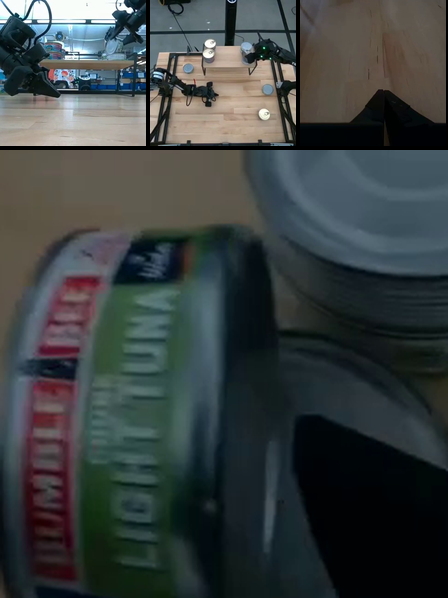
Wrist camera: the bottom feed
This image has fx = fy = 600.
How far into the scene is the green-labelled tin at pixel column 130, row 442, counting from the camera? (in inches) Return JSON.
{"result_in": 3.3}

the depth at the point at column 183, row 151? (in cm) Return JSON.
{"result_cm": 24.3}

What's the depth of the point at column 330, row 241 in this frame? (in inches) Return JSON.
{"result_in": 5.7}

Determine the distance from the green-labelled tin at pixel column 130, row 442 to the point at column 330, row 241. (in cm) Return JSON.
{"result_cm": 8.3}

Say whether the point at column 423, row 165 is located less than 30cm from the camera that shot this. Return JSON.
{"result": true}

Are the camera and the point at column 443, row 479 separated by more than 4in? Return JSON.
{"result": false}

